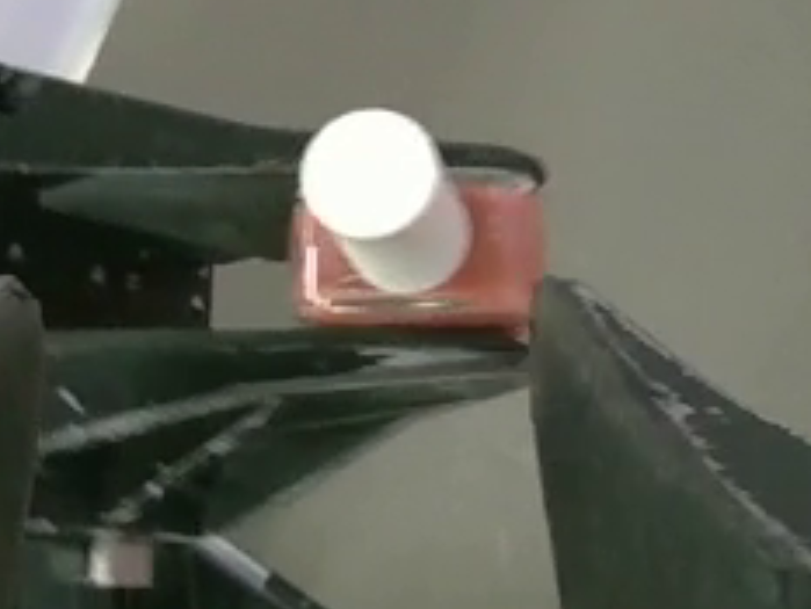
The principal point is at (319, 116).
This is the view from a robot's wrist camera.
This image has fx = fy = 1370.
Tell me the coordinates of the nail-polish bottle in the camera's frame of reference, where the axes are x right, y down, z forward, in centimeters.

(1.0, 1.6, 16.9)

